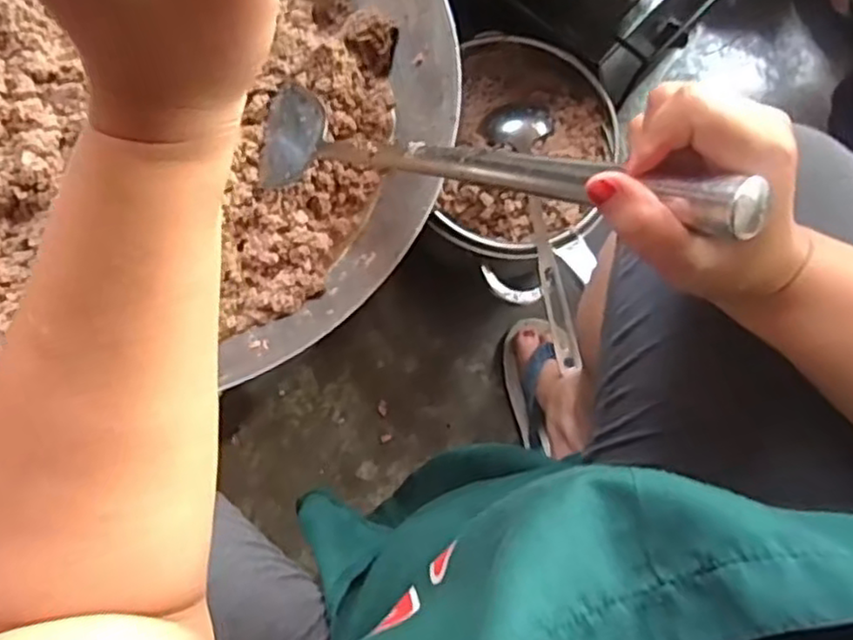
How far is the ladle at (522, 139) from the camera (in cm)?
77.1
